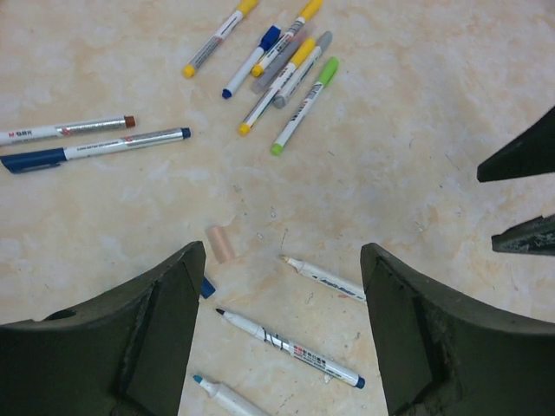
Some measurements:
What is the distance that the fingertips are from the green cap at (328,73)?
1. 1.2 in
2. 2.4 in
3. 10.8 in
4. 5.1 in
3
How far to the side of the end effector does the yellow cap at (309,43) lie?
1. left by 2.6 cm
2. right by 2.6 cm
2
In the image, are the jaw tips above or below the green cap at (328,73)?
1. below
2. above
1
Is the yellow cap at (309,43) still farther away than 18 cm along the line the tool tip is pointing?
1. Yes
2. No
1
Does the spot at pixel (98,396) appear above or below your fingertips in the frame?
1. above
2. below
2
